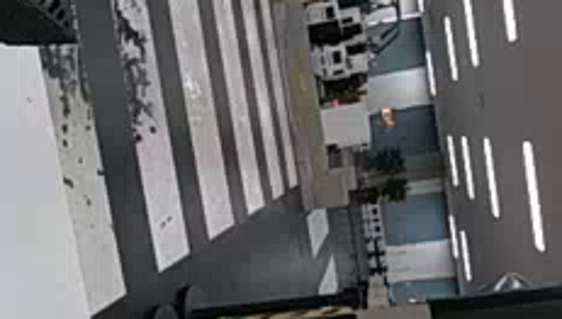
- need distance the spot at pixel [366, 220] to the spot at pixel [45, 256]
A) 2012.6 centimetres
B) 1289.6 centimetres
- B) 1289.6 centimetres
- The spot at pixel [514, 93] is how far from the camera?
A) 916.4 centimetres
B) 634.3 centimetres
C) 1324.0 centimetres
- B) 634.3 centimetres
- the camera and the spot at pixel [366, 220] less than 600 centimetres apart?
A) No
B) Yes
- A) No
